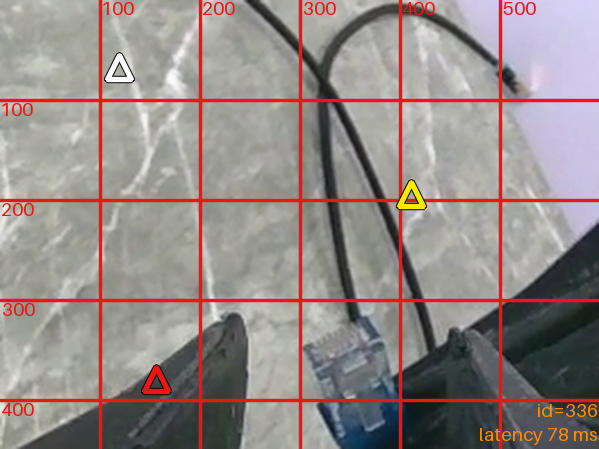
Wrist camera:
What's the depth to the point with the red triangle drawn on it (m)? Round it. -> 0.12 m.
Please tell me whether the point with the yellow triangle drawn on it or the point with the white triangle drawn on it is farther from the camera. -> The point with the yellow triangle drawn on it.
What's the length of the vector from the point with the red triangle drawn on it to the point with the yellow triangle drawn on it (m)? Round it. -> 0.48 m.
